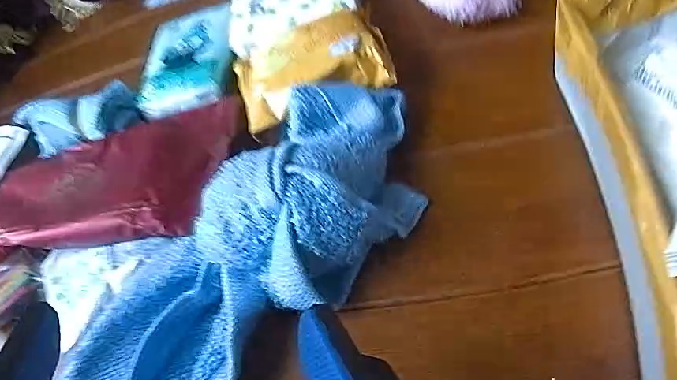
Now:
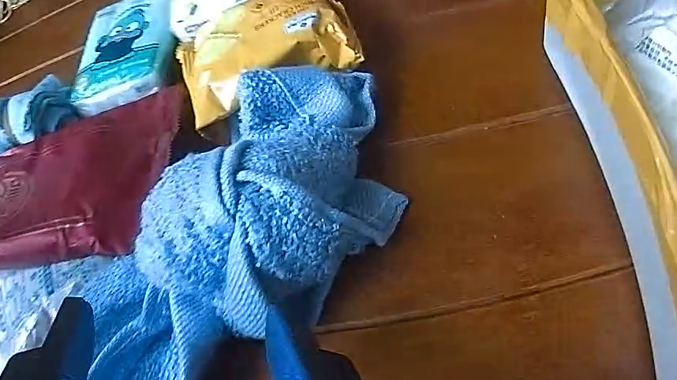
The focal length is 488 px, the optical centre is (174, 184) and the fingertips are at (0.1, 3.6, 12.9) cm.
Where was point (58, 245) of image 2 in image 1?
[124, 227]
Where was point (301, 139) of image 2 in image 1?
[340, 143]
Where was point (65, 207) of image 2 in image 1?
[132, 194]
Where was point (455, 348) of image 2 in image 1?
[464, 327]
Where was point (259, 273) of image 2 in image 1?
[300, 249]
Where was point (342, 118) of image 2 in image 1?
[375, 129]
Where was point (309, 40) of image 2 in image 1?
[351, 62]
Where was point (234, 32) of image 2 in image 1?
[287, 52]
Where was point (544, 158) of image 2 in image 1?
[549, 169]
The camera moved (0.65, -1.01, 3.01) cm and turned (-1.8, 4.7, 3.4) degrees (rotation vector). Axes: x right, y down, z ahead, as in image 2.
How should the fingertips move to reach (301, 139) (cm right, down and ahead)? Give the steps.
Same point in image 1: (340, 143)
Lens distortion: small
Corrected for the turn = (340, 143) rotated by (1.8, -4.7, -3.4) degrees = (294, 120)
Disparity in y = 120 - 139 = -19 px
Pixels from centre = 120 - 184 = -64 px
Depth = (focal length * move down - pixels from centre * move ahead) / disparity = (488 * (-1.01) - (-64) * 3.01) / (-19) = (-492.88 - (-192.64)) / (-19) = -300.24 / (-19) = 15.8 cm
Right of the camera = (x - centre x) * depth / focal length = (301 - 174) * 15.8 / 488 = 4.1 cm
Down from the camera = (y - centre y) * depth / focal length = (139 - 184) * 15.8 / 488 = -1.5 cm
Offset = (right, down, depth) - fingertips = (4.1, -1.5, 15.8) - (0.1, 3.6, 12.9) = (4.0, -5.1, 2.9) cm
Between the fingers? no
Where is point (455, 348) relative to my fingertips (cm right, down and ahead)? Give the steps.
Same point in image 1: (464, 327)
Lens distortion: too large to triangulate
Depth: about 12.4 cm
Right of the camera: about 8.5 cm
Down from the camera: about 5.0 cm
Offset = (right, down, depth) - fingertips = (8.5, 5.0, 12.4) - (0.1, 3.6, 12.9) = (8.4, 1.4, -0.5) cm
Between the fingers? no
